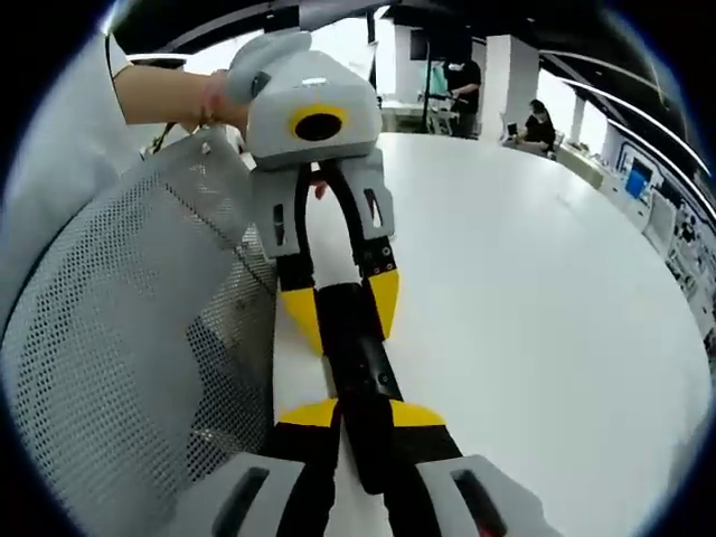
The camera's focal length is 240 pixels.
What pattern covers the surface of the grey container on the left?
A mesh of small holes
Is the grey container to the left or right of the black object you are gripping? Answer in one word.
Left
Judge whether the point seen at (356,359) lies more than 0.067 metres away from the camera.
Yes.
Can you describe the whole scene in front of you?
Two grippers with yellow tips are holding a long black object over a white tabletop, with a grey container at the left and a person's arm reaching in behind it. Farther back is a bright room with a dark ceiling, a white pillar and a couple of people dressed in dark clothes.
